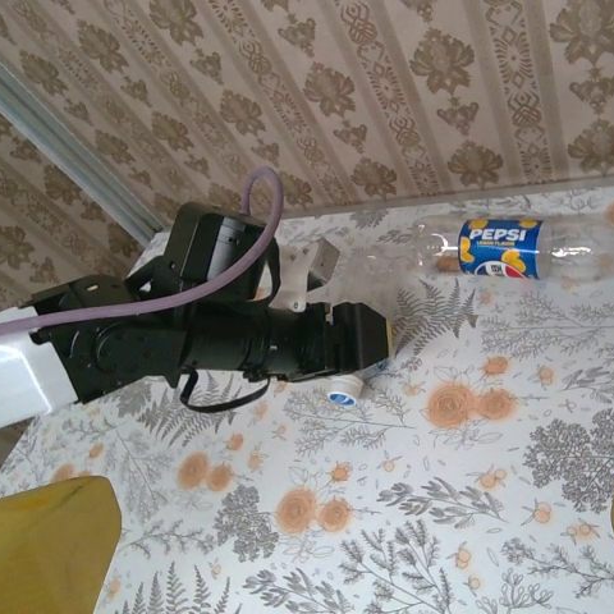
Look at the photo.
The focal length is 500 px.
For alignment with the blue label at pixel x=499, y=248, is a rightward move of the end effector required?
Yes.
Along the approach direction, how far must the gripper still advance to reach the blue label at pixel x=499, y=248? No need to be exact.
Roughly 38 centimeters.
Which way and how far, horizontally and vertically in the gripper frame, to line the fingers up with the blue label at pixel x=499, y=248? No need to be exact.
Right 13 centimeters / down 8 centimeters.
